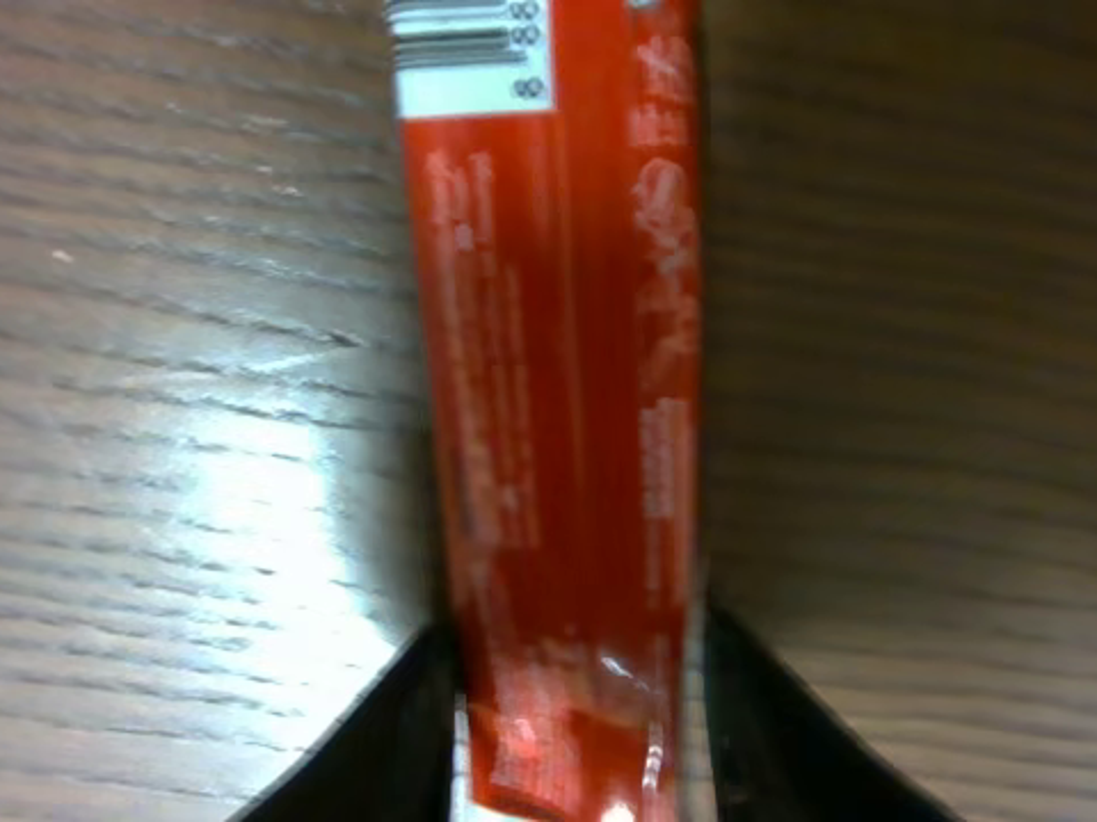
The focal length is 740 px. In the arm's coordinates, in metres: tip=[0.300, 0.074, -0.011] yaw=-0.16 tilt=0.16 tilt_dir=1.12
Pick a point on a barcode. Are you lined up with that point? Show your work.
Barcode: at (476, 60)
Spot straight below the gripper: (556, 679)
Offset right in the picture ≈ -0.008 m
Offset up in the picture ≈ 0.073 m
Picture right, in the arm's axes = (cos(yaw), sin(yaw)) = (cos(-0.16), sin(-0.16)) = (0.987, -0.159)
Picture up, in the arm's axes = (-sin(yaw), cos(yaw)) = (0.159, 0.987)
Move = offset right * picture right + offset up * picture up = -0.008 * (0.987, -0.159) + 0.073 * (0.159, 0.987) = (0.004, 0.073) m
Goal = tip + move = (0.300, 0.074) + (0.004, 0.073) = (0.304, 0.147) m
Length of the move = sqrt(0.004^2 + 0.073^2) = 0.073 m
Lined up (within 0.02 m)? 0.073 >= 0.02, so no
